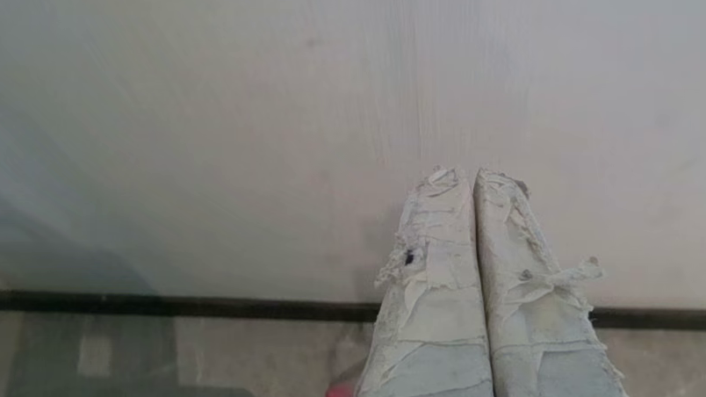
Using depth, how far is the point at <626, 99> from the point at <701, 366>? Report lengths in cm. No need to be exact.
About 46 cm.
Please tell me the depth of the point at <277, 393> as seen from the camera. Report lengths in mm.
About 703 mm.
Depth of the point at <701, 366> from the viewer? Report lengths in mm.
About 640 mm.
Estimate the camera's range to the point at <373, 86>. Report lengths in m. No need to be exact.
About 0.38 m.
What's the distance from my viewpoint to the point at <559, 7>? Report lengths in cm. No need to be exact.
About 31 cm.
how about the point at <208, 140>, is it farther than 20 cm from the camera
Yes.
